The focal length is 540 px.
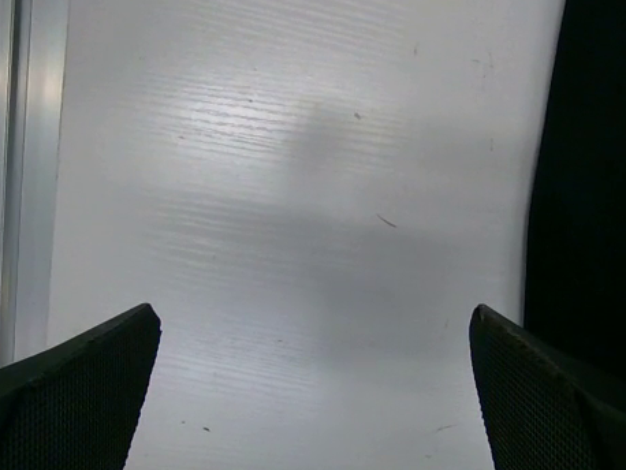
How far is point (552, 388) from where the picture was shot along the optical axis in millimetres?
90

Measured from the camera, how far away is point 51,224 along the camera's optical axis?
0.293m

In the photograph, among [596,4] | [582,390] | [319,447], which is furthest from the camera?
[319,447]

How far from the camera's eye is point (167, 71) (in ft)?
0.907

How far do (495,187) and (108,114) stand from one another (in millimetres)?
206

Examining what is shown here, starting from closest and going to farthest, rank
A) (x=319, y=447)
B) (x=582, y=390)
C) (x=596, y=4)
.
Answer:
(x=582, y=390) → (x=596, y=4) → (x=319, y=447)

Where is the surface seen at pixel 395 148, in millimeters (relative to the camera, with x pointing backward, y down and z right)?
(-282, -45, 44)

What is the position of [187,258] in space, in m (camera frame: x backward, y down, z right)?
(-0.292, 0.013, -0.067)

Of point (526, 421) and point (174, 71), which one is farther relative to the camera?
point (174, 71)

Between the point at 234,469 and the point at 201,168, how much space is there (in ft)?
0.575

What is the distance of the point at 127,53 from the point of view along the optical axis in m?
0.275

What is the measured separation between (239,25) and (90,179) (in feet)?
0.364

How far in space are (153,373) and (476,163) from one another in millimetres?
212

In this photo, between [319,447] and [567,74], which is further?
[319,447]

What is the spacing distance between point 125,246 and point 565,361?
0.243 metres

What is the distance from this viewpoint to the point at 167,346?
0.300m

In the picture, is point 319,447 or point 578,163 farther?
point 319,447

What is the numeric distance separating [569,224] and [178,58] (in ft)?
0.734

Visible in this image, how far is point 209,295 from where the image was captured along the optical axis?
11.63 inches

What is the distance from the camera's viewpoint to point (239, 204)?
287 millimetres

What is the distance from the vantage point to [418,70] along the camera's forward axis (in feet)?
0.905

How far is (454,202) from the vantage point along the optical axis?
0.287 m

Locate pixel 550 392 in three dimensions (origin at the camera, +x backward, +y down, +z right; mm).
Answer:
(-91, 27, 41)
